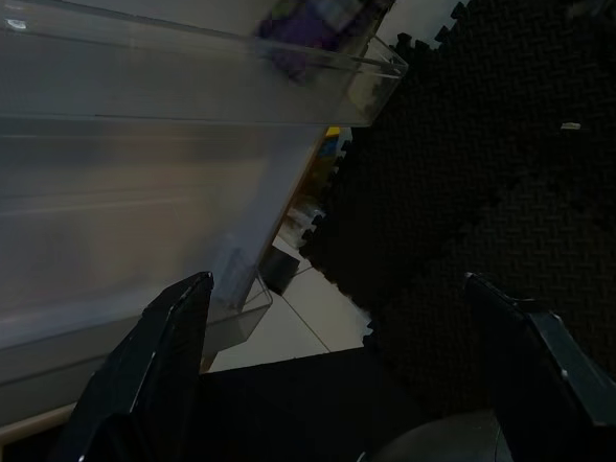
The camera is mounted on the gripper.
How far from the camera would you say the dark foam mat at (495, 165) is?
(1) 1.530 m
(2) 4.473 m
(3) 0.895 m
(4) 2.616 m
(3)
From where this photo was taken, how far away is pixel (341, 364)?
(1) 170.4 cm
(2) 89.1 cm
(2)
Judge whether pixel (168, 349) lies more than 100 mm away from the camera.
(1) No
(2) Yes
(1)
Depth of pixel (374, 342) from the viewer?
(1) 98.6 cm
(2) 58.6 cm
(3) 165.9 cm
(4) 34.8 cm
(1)
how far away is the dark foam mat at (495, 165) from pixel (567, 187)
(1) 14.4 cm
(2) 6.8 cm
(1)
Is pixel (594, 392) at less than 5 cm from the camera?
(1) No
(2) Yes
(1)
